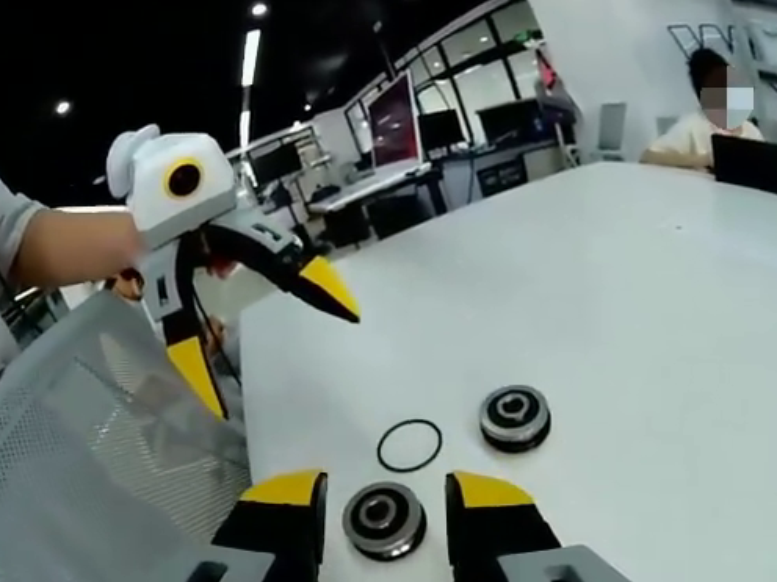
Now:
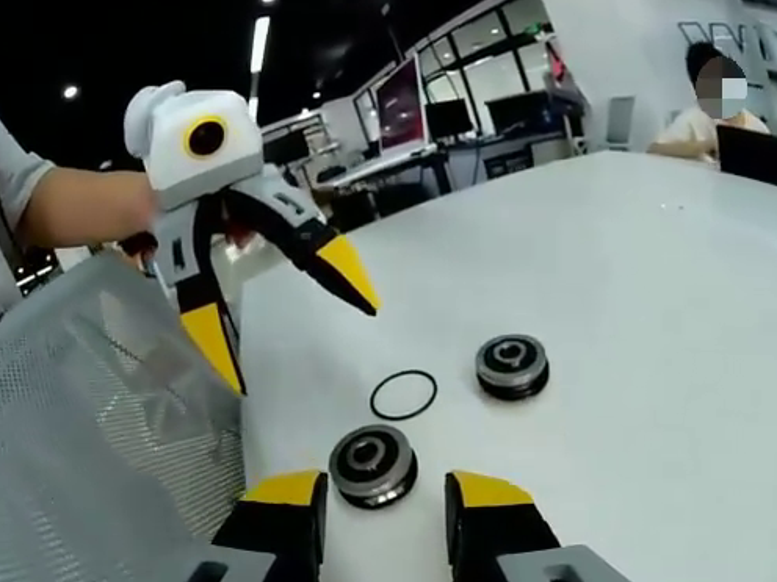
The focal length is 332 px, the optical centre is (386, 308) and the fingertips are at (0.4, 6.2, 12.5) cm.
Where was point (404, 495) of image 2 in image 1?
[415, 547]
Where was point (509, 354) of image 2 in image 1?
[513, 408]
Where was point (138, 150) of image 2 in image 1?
[121, 192]
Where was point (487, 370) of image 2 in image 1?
[492, 424]
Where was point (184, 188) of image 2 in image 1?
[165, 228]
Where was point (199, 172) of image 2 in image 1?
[179, 212]
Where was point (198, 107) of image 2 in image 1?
[174, 150]
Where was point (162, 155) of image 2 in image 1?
[144, 197]
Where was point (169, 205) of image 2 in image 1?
[153, 244]
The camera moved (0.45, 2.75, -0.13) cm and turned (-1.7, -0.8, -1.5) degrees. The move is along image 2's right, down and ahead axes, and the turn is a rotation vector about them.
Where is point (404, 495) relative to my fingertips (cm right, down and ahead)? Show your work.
Match in image 1: (415, 547)
Lens distortion: too large to triangulate
Estimated depth: about 14.1 cm
Right of the camera: about 0.8 cm
Down from the camera: about 9.0 cm
From the fingertips = (right, down, depth) - fingertips = (0.8, 9.0, 14.1) - (0.4, 6.2, 12.5) = (0.4, 2.8, 1.6) cm
Is that point where the fingertips would close? no
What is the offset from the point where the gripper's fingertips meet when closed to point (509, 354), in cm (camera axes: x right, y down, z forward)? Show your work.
Match in image 1: (513, 408)
Lens distortion: too large to triangulate
Estimated depth: about 17.8 cm
Right of the camera: about 7.0 cm
Down from the camera: about 2.6 cm
From the fingertips = (right, down, depth) - fingertips = (7.0, 2.6, 17.8) - (0.4, 6.2, 12.5) = (6.6, -3.6, 5.3) cm
Is that point where the fingertips would close? no
